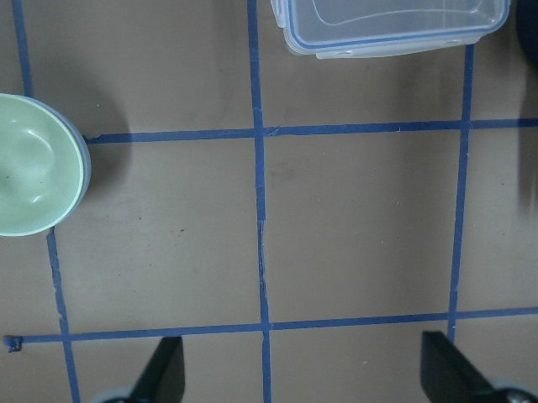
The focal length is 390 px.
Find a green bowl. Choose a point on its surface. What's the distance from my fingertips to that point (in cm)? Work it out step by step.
Where the fingertips would meet: at (299, 342), depth ≈ 16.0 cm
Green bowl: at (45, 167), depth ≈ 42.7 cm
Forward = object depth - fingertip depth = 42.7 - 16.0 = 26.7 cm
Right of the fingertips ≈ -25.8 cm
Down from the fingertips ≈ -9.5 cm
Distance = √(forward² + right² + down²) = √(26.7² + (-25.8)² + (-9.5)²) = 38.3 cm
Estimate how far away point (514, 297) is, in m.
0.50
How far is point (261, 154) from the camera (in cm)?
44.4
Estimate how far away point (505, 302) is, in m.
0.50
